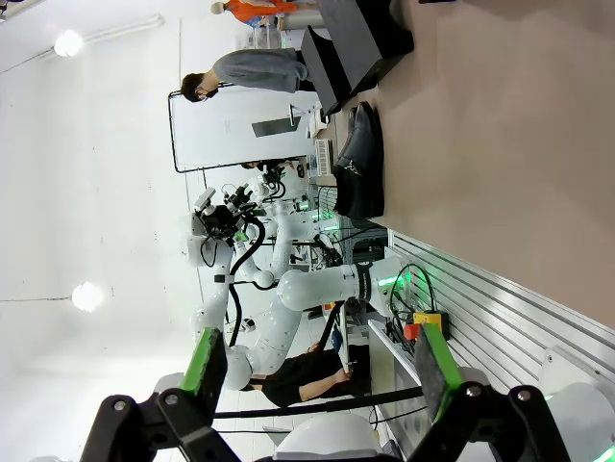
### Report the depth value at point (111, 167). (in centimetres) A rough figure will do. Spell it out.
four hundred fifty-five centimetres

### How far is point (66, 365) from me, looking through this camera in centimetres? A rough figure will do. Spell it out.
three hundred eighty-six centimetres

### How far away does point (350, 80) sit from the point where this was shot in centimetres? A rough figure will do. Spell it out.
sixty-nine centimetres

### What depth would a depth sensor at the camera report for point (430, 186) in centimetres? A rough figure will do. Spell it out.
fifty-three centimetres

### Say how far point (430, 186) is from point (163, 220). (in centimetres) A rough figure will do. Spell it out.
four hundred ninety-one centimetres

